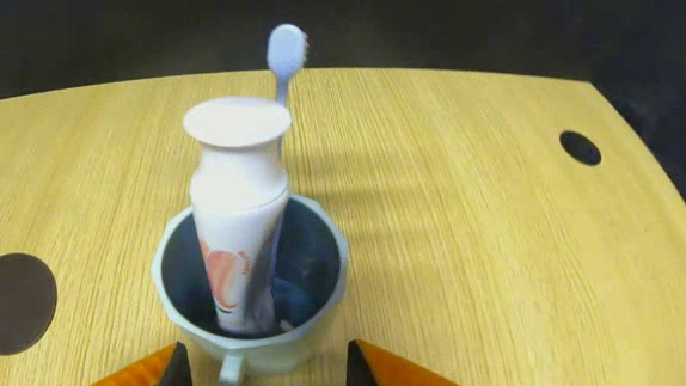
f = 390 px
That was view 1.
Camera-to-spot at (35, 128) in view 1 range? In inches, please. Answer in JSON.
{"result_in": 12.2}
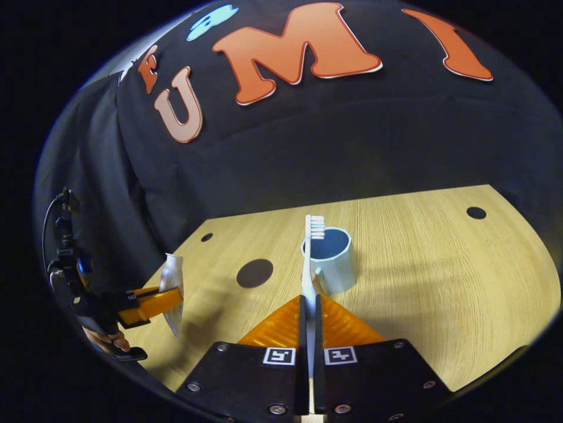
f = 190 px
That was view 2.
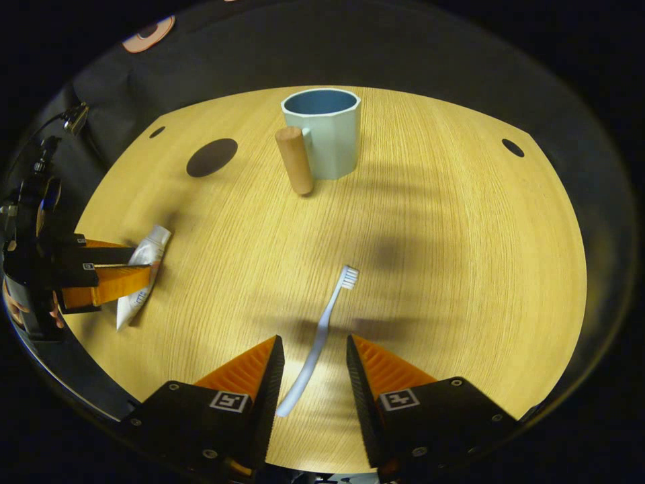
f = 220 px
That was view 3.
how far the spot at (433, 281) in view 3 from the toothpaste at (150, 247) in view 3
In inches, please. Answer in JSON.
{"result_in": 12.8}
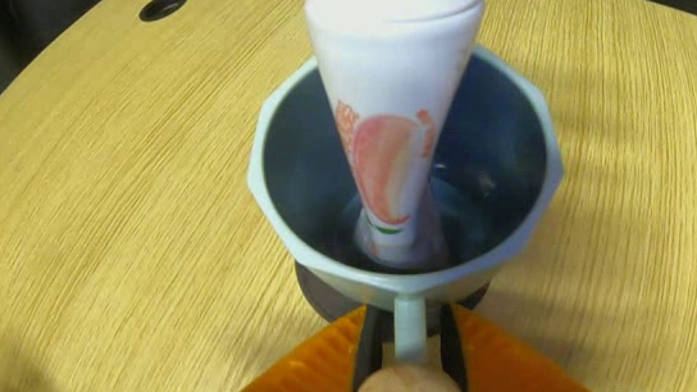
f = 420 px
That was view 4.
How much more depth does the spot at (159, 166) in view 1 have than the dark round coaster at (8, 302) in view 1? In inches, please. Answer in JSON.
{"result_in": 4.3}
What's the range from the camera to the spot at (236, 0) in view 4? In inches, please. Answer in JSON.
{"result_in": 14.2}
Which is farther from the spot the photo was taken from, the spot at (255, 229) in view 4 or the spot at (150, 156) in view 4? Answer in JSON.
{"result": "spot at (150, 156) in view 4"}
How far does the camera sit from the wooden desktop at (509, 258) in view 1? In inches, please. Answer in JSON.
{"result_in": 10.9}
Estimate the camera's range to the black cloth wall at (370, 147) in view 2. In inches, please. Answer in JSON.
{"result_in": 15.1}
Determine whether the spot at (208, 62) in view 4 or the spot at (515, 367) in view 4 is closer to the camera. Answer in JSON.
{"result": "spot at (515, 367) in view 4"}
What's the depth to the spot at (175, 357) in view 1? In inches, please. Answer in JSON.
{"result_in": 4.9}
